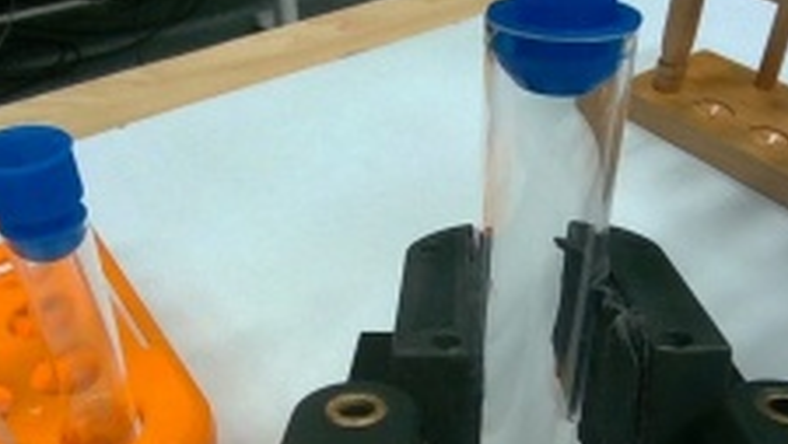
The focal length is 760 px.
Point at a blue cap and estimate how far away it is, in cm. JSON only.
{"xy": [19, 159], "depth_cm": 12.2}
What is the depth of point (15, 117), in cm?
40.0
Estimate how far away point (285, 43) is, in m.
0.471
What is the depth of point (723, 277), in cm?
28.1
